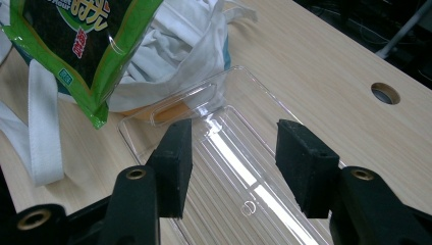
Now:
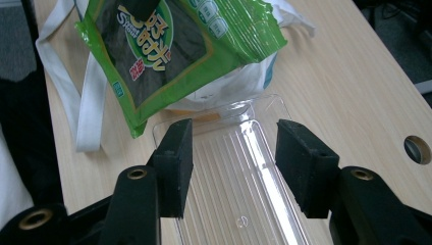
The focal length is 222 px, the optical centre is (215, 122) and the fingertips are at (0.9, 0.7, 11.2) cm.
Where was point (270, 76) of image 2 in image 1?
[228, 58]
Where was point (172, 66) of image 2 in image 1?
[114, 18]
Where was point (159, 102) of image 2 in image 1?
[111, 63]
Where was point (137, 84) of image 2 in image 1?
[84, 60]
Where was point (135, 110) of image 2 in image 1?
[89, 91]
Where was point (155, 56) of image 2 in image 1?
[94, 16]
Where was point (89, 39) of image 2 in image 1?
[21, 37]
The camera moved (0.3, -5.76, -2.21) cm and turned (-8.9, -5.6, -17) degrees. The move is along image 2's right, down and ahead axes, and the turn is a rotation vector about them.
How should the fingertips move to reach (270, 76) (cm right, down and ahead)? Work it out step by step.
Match in image 1: (228, 58)
Lens distortion: small
Without the rotation = (228, 58) rotated by (8.9, 5.6, 17) degrees = (276, 28)
Disparity in y = 28 - 76 = -48 px
Pixels from centre = 28 - 122 = -94 px
Depth = (focal length × move down - pixels from centre × move ahead) / disparity = (222 × (-5.76) - (-94) × (-2.21)) / (-48) = (-1278.72 - 207.74) / (-48) = -1486.46 / (-48) = 31.0 cm
Right of the camera = (x - centre x) × depth / focal length = (270 - 215) × 31.0 / 222 = 7.7 cm
Down from the camera = (y - centre y) × depth / focal length = (76 - 122) × 31.0 / 222 = -6.4 cm
Offset = (right, down, depth) - fingertips = (7.7, -6.4, 31.0) - (0.9, 0.7, 11.2) = (6.8, -7.1, 19.8) cm
Would the fingertips close on that exact spot? no
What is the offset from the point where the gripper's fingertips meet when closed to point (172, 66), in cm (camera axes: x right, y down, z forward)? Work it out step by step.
Match in image 1: (114, 18)
Lens distortion: small
Without the rotation = (114, 18) rotated by (8.9, 5.6, 17) degrees = (172, -47)
Disparity in y = -47 - 66 = -113 px
Pixels from centre = -47 - 122 = -169 px
Depth = (focal length × move down - pixels from centre × move ahead) / disparity = (222 × (-5.76) - (-169) × (-2.21)) / (-113) = (-1278.72 - 373.49) / (-113) = -1652.21 / (-113) = 14.6 cm
Right of the camera = (x - centre x) × depth / focal length = (172 - 215) × 14.6 / 222 = -2.8 cm
Down from the camera = (y - centre y) × depth / focal length = (66 - 122) × 14.6 / 222 = -3.7 cm
Offset = (right, down, depth) - fingertips = (-2.8, -3.7, 14.6) - (0.9, 0.7, 11.2) = (-3.7, -4.4, 3.4) cm
Would the fingertips close on that exact spot? no
